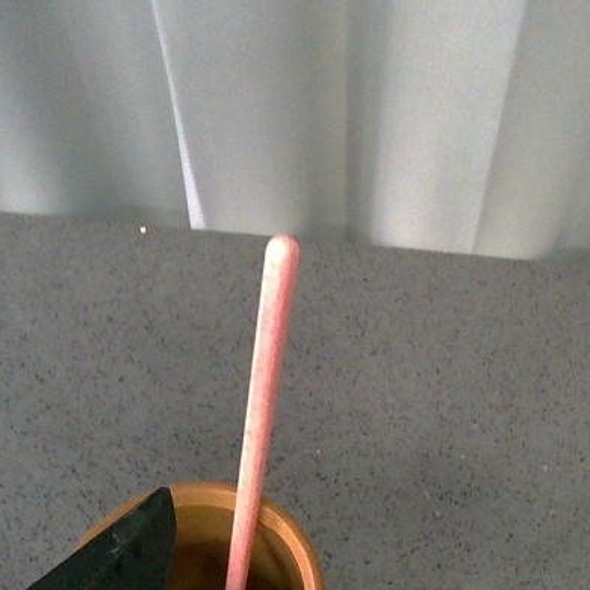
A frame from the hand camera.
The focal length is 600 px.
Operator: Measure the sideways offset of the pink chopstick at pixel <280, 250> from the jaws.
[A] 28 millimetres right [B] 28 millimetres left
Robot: [B]
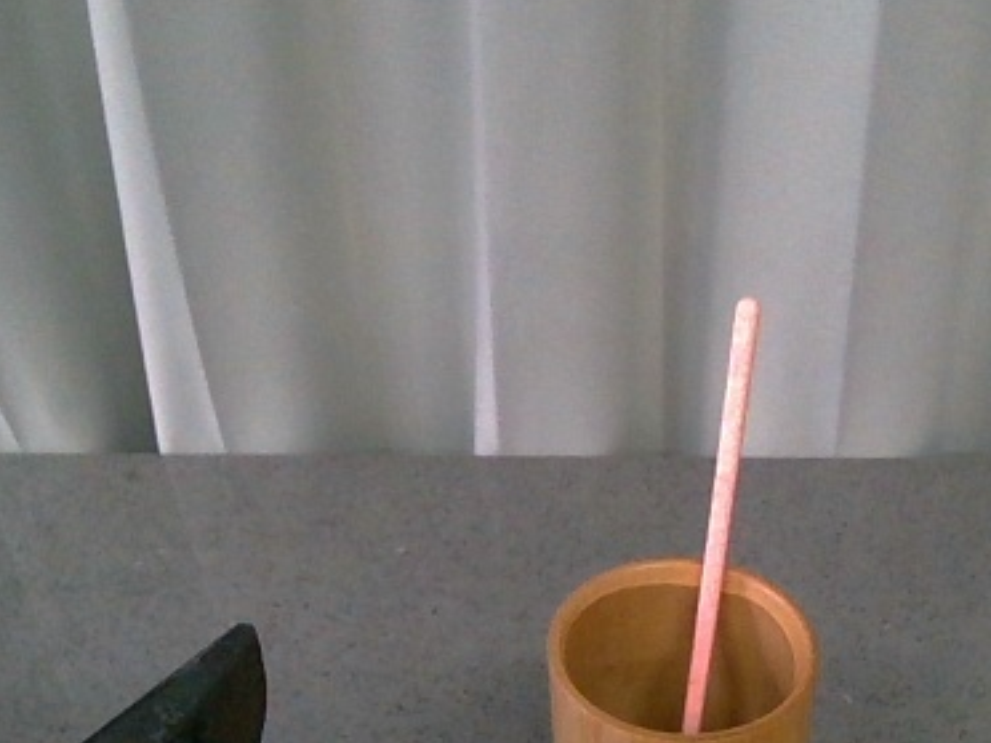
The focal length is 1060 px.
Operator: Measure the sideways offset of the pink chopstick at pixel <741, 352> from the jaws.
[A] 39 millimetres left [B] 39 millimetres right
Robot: [B]
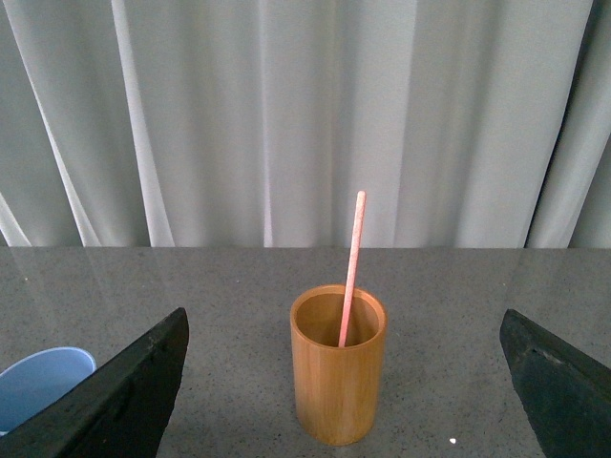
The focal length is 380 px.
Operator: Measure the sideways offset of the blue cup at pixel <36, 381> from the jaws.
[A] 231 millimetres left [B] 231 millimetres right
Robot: [A]
